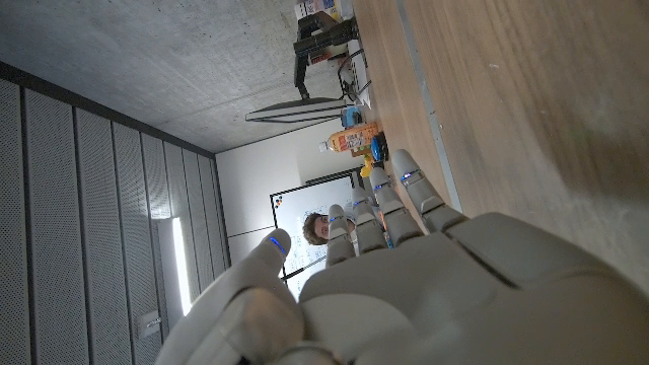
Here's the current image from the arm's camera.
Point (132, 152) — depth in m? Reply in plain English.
Measured from the camera, point (132, 152) is 1.53 m away.
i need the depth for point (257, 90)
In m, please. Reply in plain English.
Seen from the camera, point (257, 90) lies at a depth of 1.63 m.
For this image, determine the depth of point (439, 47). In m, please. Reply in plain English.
Point (439, 47) lies at roughly 0.19 m from the camera.
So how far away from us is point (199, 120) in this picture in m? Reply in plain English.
Along the camera's viewing axis, point (199, 120) is 1.79 m out.
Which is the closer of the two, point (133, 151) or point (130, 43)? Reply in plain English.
The nearer to the camera, of point (133, 151) and point (130, 43), is point (130, 43).
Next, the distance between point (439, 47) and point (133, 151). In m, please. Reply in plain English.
The 3D distance between point (439, 47) and point (133, 151) comes to 1.96 m.
